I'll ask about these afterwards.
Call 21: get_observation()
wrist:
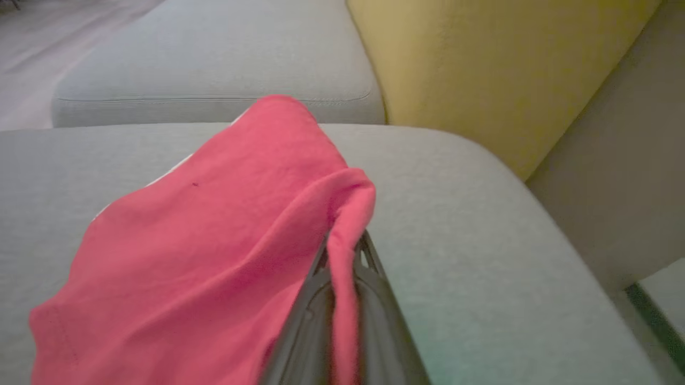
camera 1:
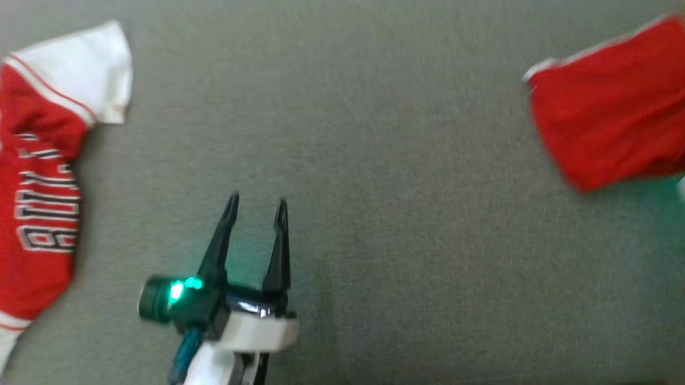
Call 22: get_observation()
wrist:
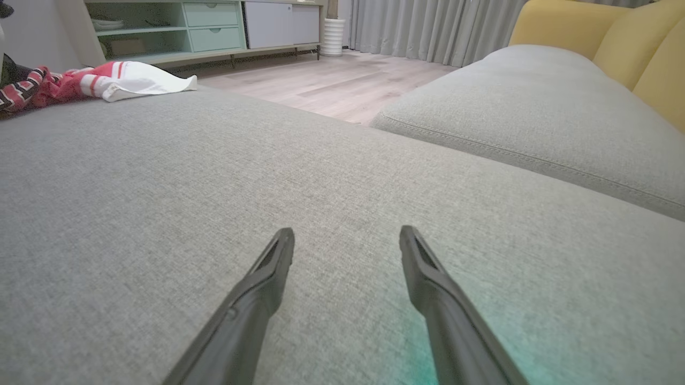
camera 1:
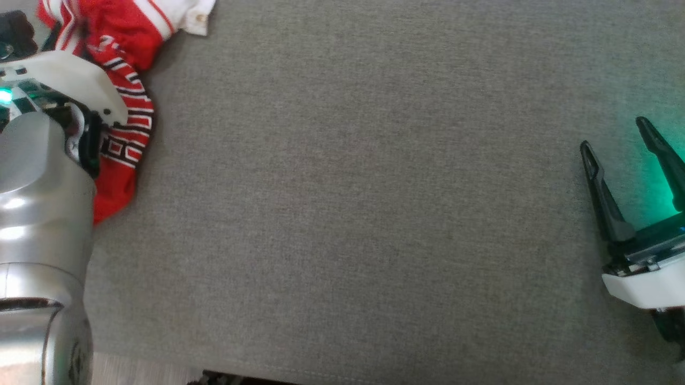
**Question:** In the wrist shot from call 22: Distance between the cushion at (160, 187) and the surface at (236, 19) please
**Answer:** about 2.34 m

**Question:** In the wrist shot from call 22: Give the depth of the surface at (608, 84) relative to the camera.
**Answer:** about 0.72 m

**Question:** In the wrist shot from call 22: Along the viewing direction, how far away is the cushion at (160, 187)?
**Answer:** about 0.16 m

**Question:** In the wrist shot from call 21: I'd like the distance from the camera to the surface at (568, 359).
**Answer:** about 0.16 m

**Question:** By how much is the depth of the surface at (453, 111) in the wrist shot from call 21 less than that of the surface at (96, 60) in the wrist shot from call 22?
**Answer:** 1.04 m

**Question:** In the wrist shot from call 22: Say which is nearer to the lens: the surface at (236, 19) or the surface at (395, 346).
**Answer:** the surface at (395, 346)

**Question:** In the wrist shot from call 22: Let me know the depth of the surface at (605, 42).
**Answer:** about 1.59 m

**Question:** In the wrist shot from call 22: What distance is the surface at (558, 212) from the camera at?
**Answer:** about 0.17 m

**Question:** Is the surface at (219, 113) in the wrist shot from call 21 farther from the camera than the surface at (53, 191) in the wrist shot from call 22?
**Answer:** yes

